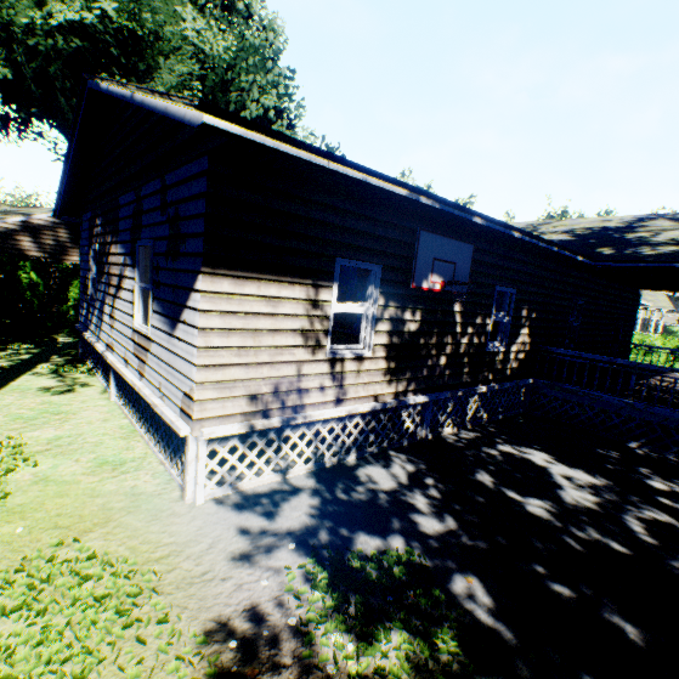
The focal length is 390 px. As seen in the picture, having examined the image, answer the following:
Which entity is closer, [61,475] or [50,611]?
[50,611]

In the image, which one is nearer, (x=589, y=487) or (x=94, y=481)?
(x=94, y=481)

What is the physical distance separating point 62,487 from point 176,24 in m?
28.3

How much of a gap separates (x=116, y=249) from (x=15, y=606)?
6921 mm

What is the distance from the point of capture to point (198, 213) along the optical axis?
4.84 m

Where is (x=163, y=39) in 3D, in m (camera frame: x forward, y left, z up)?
(20.73, 9.28, 15.80)

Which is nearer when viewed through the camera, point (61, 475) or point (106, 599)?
point (106, 599)

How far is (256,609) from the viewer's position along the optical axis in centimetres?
366

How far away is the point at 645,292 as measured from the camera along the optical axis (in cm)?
4097

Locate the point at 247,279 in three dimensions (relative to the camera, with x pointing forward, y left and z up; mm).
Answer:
(5178, 1227, 788)

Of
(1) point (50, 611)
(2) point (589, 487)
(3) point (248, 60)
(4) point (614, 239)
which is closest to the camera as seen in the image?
(1) point (50, 611)

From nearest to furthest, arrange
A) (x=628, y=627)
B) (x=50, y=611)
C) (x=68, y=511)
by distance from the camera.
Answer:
(x=50, y=611) < (x=628, y=627) < (x=68, y=511)

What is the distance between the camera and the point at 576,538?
538 cm

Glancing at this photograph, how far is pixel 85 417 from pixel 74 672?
5.94m

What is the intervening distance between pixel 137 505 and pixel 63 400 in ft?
16.6

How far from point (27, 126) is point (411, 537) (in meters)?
39.5

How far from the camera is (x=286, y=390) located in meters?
5.88

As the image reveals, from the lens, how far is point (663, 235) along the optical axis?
10.7 metres

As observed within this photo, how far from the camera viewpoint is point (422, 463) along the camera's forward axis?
7.32 m

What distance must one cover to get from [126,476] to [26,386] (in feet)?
18.6

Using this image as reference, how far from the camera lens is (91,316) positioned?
1084 cm

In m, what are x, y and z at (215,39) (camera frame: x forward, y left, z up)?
(23.21, 7.31, 17.69)

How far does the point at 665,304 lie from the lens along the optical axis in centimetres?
3798
